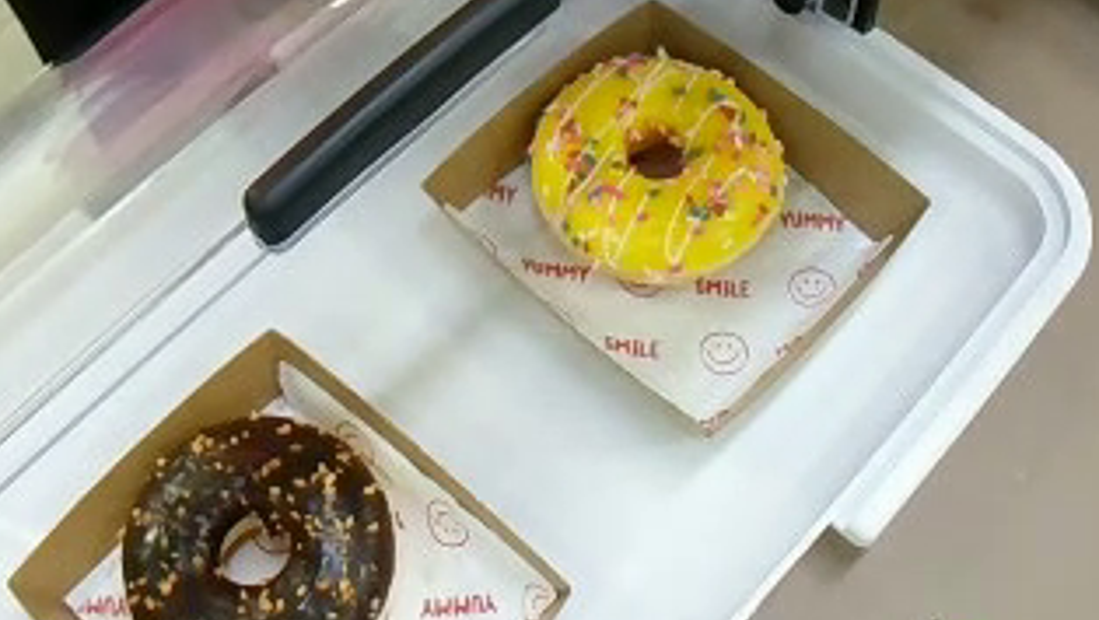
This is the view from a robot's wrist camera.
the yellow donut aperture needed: 9.0cm.
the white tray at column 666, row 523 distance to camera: 43.1cm.
